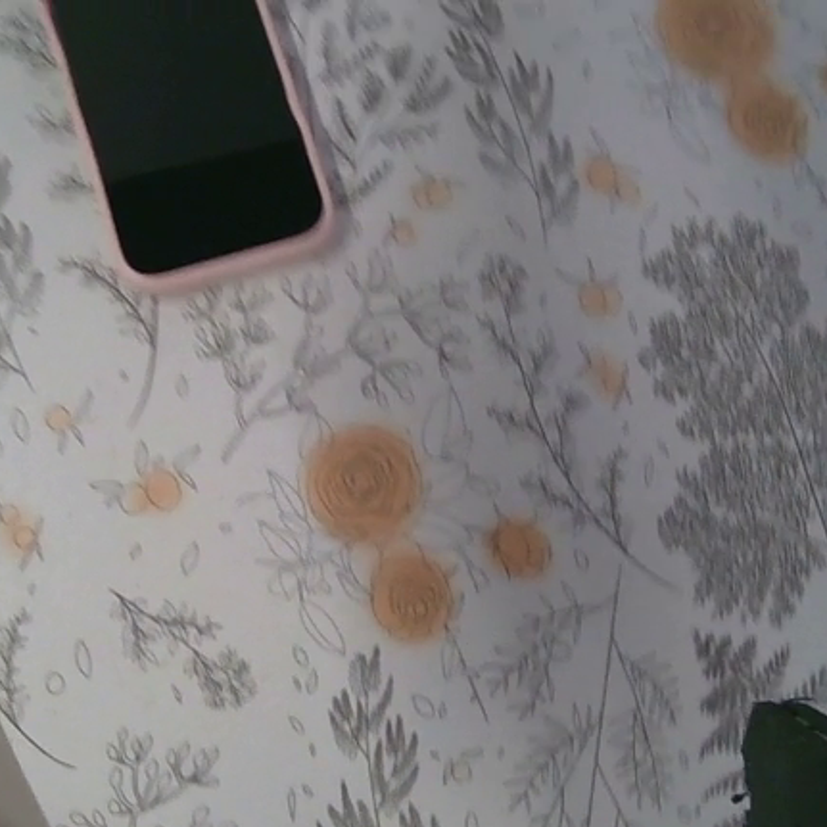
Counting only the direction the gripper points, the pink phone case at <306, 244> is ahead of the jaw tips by 209 millimeters.
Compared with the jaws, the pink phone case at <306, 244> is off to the left.
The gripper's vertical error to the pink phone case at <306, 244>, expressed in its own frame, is 21 millimeters up.
